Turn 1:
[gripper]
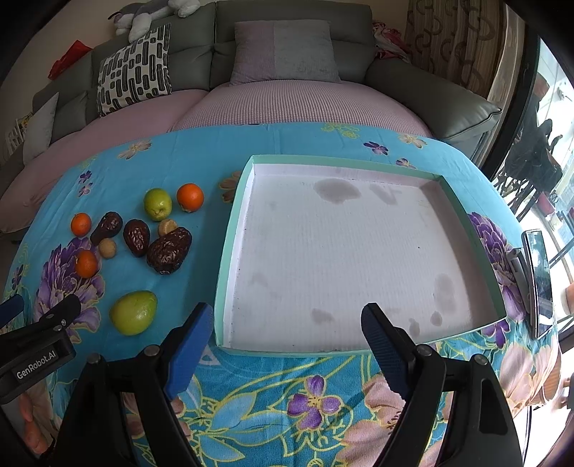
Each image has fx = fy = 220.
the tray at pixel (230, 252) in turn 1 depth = 19.0 centimetres
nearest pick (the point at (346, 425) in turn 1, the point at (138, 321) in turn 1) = The point at (346, 425) in turn 1
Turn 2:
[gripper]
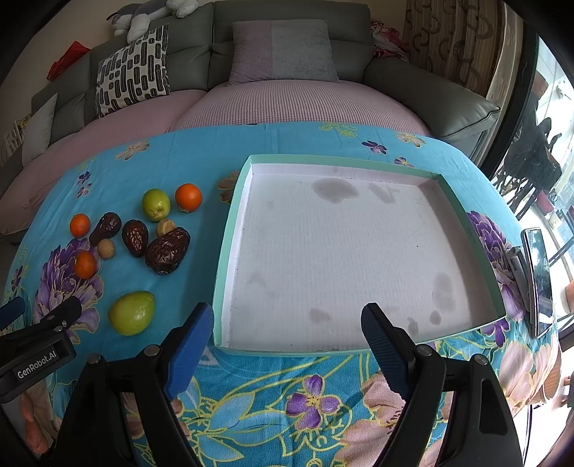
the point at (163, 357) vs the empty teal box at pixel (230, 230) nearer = The point at (163, 357)
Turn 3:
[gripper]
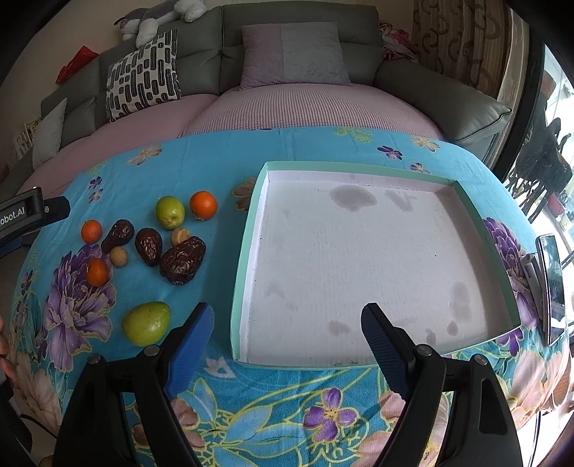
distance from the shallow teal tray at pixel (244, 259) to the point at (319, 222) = 9.9 centimetres
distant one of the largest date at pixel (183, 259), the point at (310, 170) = The point at (310, 170)
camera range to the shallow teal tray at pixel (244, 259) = 18.9 centimetres
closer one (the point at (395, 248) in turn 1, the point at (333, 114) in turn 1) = The point at (395, 248) in turn 1
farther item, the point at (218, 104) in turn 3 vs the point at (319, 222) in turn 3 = The point at (218, 104) in turn 3
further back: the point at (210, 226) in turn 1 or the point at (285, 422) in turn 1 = The point at (210, 226) in turn 1
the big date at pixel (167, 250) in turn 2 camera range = 19.3 centimetres
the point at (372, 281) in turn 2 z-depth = 20.2 centimetres
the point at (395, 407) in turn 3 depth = 12.8 centimetres
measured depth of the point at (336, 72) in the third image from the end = 62.5 centimetres
